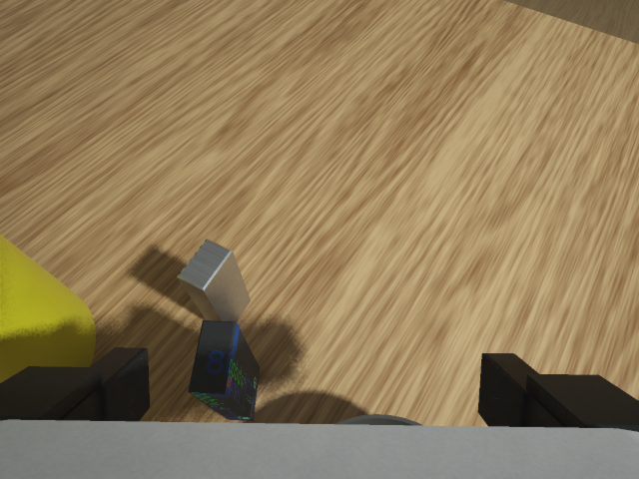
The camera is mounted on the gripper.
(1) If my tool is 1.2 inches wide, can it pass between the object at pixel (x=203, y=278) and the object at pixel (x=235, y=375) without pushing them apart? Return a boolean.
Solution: false
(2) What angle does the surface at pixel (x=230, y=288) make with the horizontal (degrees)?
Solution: 90 degrees
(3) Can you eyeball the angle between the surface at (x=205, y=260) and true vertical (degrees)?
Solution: 90 degrees
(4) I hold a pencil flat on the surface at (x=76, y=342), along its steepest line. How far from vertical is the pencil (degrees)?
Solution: 0 degrees
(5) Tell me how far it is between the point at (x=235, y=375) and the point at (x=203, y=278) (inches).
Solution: 1.9 inches
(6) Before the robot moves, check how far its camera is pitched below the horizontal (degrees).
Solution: 59 degrees
